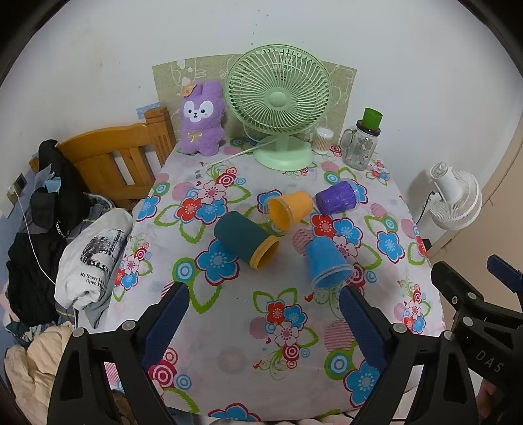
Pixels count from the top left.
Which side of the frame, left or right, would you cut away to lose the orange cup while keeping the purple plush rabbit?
Right
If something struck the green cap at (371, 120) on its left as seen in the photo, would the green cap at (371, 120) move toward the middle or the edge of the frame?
The edge
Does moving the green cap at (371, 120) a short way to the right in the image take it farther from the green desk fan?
Yes
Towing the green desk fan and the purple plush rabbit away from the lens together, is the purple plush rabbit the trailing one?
No
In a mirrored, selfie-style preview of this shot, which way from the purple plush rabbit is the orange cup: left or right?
Left
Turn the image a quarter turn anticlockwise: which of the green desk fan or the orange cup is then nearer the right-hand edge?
The orange cup
